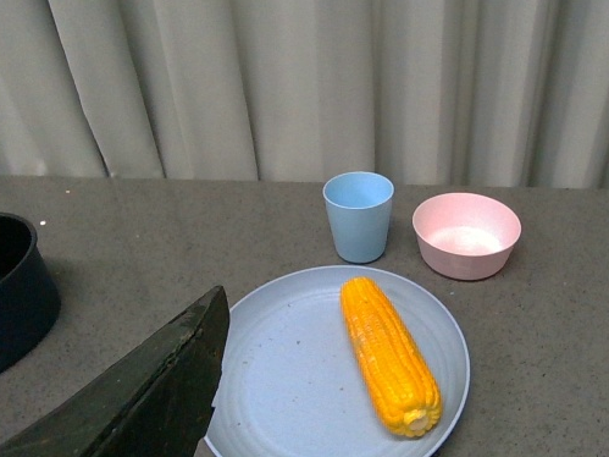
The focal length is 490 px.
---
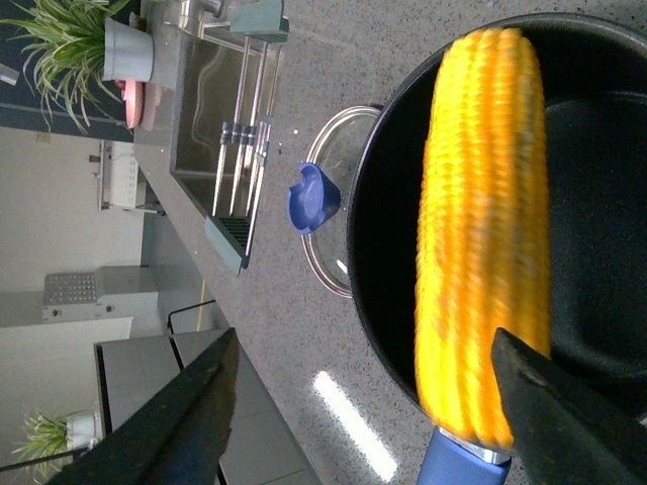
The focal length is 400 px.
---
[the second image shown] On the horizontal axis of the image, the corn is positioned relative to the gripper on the right.
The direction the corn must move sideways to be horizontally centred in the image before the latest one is left.
